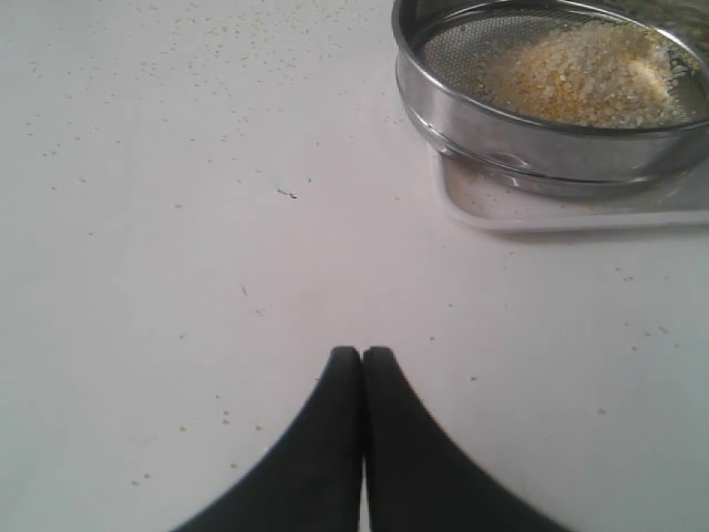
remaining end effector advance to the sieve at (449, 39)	309 millimetres.
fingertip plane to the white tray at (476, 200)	195 millimetres.
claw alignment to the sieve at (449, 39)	66 millimetres to the right, 70 millimetres up.
